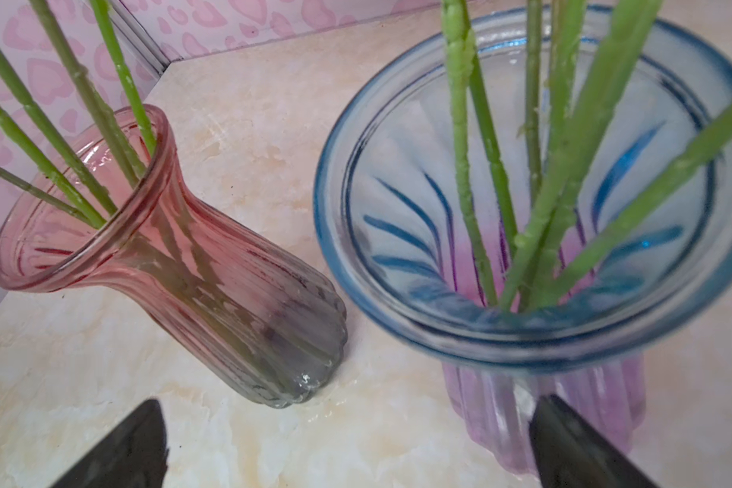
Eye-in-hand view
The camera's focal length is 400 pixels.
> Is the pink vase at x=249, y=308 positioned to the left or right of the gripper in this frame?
Left
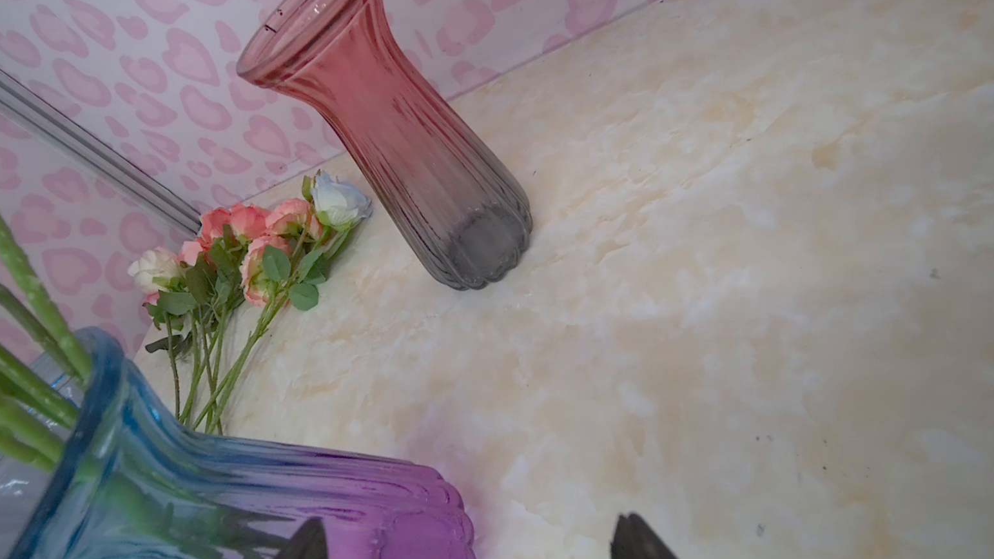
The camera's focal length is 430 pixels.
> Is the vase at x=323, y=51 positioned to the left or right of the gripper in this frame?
Left
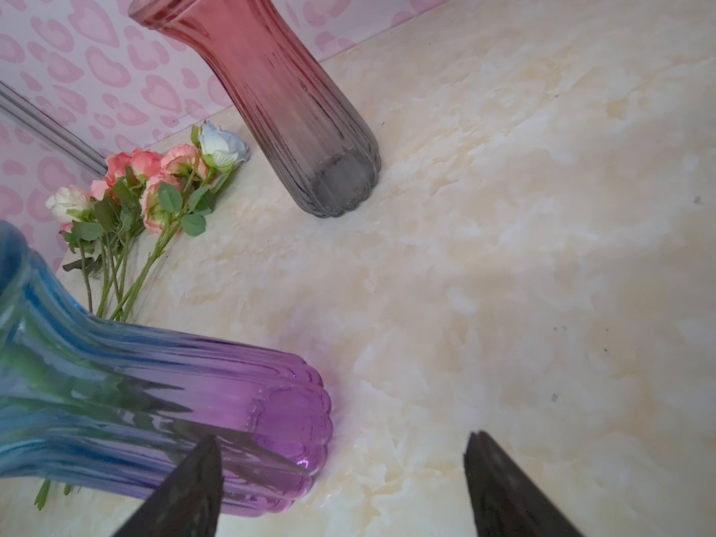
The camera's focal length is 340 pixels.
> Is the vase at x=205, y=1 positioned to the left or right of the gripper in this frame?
Left
